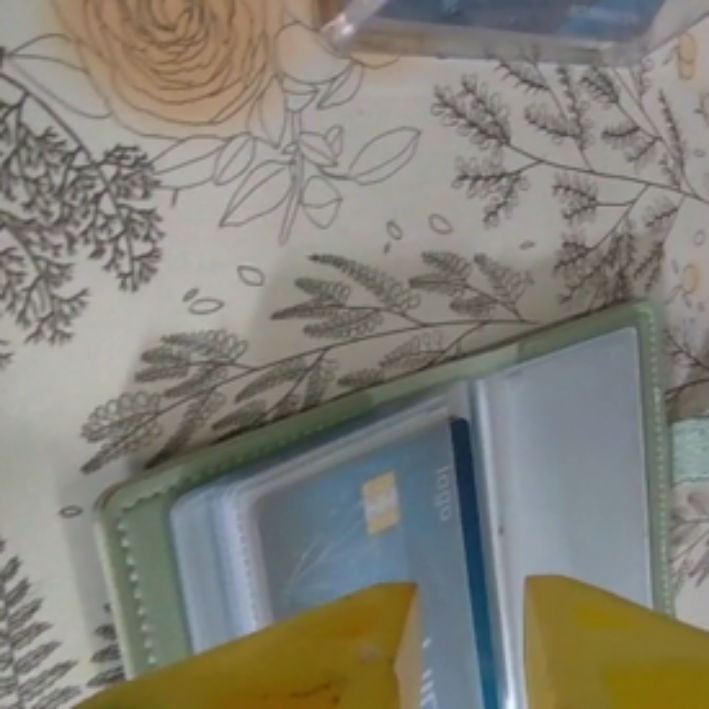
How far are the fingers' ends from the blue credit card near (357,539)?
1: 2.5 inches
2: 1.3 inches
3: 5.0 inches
1

